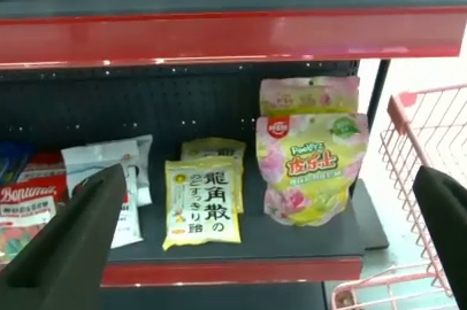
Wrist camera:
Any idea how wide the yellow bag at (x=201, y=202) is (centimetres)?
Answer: 11.9 centimeters, roughly.
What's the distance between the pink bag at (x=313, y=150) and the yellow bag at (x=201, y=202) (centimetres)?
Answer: Roughly 21.8 centimeters.
